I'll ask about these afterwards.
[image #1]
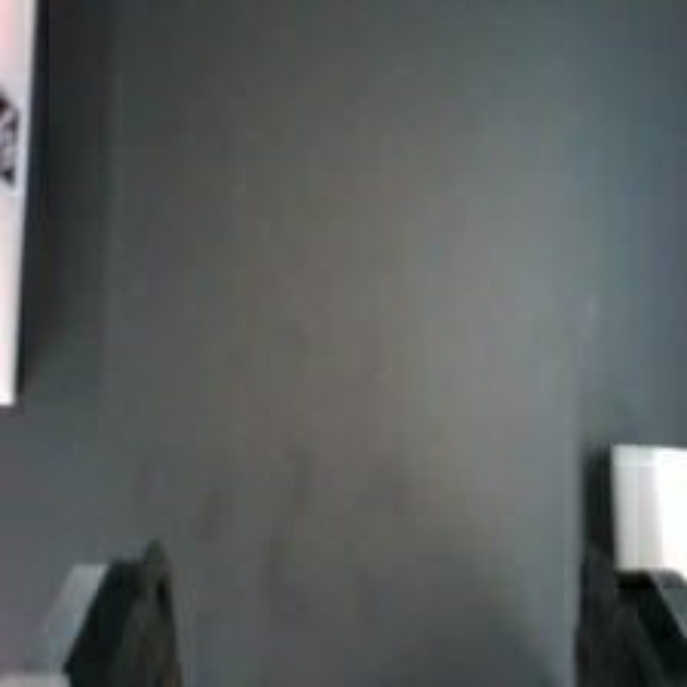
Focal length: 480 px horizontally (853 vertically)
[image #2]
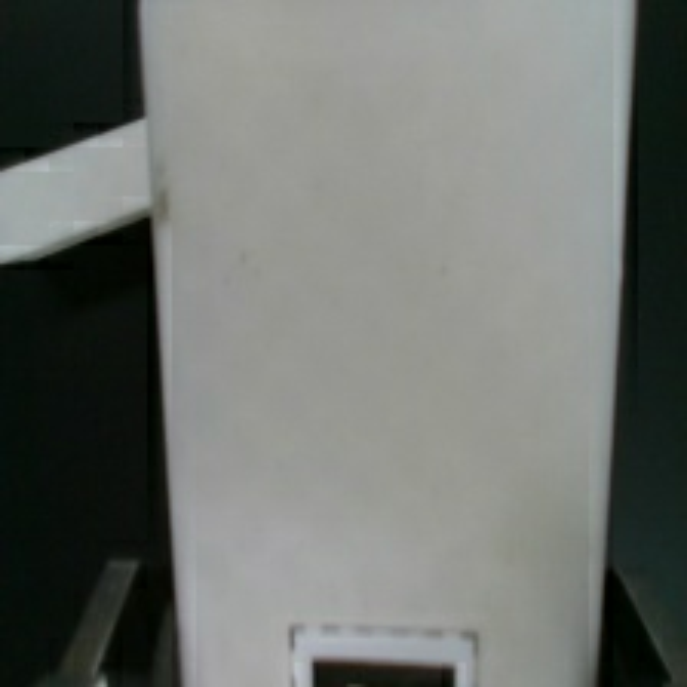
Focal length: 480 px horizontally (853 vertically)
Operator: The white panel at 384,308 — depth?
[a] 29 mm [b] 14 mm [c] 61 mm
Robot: [c] 61 mm
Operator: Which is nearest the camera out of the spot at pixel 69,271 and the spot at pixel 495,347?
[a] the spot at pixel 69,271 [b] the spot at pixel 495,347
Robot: [b] the spot at pixel 495,347
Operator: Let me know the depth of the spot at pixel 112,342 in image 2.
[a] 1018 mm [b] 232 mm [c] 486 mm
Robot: [b] 232 mm
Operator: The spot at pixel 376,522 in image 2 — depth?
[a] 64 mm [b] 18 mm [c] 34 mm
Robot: [a] 64 mm
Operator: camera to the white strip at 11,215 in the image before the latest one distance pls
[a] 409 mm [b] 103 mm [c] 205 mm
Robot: [c] 205 mm
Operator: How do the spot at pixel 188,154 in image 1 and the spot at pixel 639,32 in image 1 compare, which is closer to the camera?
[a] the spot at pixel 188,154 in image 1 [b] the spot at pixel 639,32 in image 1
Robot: [a] the spot at pixel 188,154 in image 1
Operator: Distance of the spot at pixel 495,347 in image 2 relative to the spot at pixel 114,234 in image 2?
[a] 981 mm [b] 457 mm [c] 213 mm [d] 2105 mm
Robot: [c] 213 mm
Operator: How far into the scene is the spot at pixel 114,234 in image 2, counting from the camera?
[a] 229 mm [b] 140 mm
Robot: [a] 229 mm
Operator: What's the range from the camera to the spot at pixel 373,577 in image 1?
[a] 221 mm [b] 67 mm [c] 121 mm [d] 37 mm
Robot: [a] 221 mm
